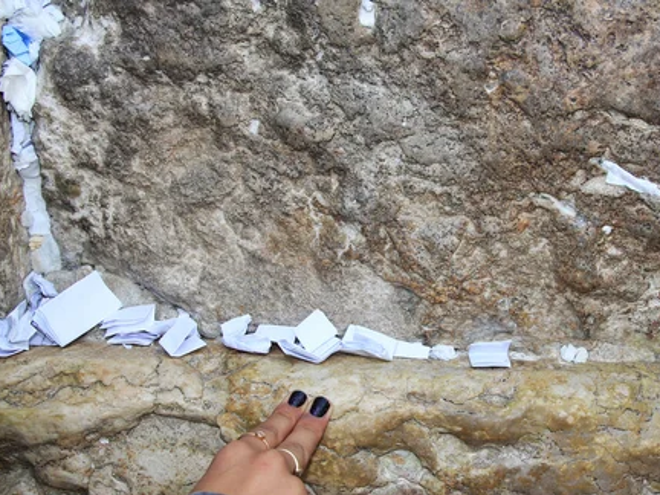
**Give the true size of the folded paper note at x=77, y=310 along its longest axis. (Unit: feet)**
0.2ft

